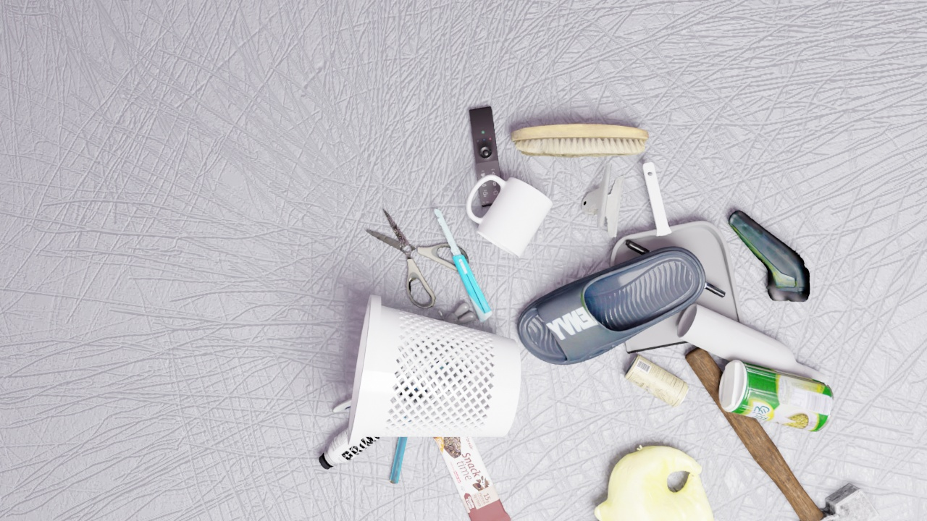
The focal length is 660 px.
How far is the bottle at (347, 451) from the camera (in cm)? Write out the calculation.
Edges: (327, 469), (373, 436)
Real size across the view ≈ 8.2 cm
Size in pixels = √((373 − 327)² + (469 − 436)²) = 57 px
Depth = focal length × real size ÷ size in pixels = 660 × 8.2 ÷ 57 = 94.9 cm
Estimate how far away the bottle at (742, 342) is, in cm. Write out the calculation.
Edges: (679, 317), (826, 381)
Real size across the view ≈ 21.5 cm
Size in pixels = √((826 − 679)² + (381 − 317)²) = 160 px
Depth = focal length × real size ÷ size in pixels = 660 × 21.5 ÷ 160 = 88.7 cm
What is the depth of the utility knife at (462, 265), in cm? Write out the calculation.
Edges: (436, 208), (487, 319)
Real size across the view ≈ 17.8 cm
Size in pixels = √((487 − 436)² + (319 − 208)²) = 122 px
Depth = focal length × real size ÷ size in pixels = 660 × 17.8 ÷ 122 = 96.3 cm
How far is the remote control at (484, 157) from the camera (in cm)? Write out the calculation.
Edges: (480, 107), (490, 206)
Real size across the view ≈ 14.9 cm
Size in pixels = √((490 − 480)² + (206 − 107)²) = 100 px
Depth = focal length × real size ÷ size in pixels = 660 × 14.9 ÷ 100 = 98.3 cm
